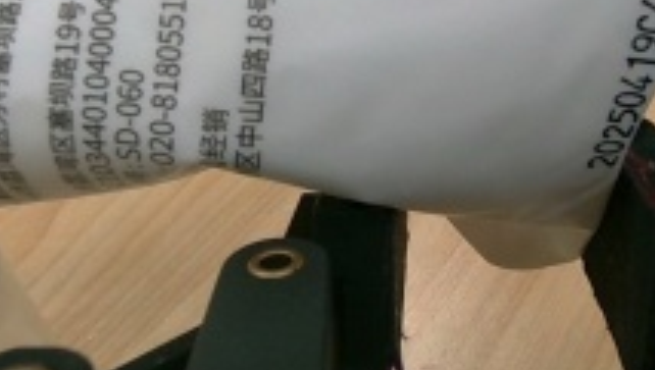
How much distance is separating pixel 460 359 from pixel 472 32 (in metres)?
0.139

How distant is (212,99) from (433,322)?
0.476 ft

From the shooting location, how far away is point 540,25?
0.058 m

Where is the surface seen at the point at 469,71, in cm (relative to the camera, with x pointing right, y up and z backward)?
(1.3, 1.0, -5.9)

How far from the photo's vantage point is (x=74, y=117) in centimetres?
6.0

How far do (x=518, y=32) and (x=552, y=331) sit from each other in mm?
143

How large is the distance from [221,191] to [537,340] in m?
0.123

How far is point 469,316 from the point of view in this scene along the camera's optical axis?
19.0 centimetres

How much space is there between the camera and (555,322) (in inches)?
7.24

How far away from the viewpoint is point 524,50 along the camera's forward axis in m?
0.059

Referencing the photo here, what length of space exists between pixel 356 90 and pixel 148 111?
18mm

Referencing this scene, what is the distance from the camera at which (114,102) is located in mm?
59

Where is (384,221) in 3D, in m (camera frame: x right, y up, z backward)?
(0.006, -0.004, -0.073)

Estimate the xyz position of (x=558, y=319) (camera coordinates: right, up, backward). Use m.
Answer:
(0.065, -0.038, -0.184)

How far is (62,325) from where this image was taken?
21.2cm

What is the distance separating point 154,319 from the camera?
0.208 meters

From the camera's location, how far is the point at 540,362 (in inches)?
6.92

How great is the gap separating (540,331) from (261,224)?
0.098 m
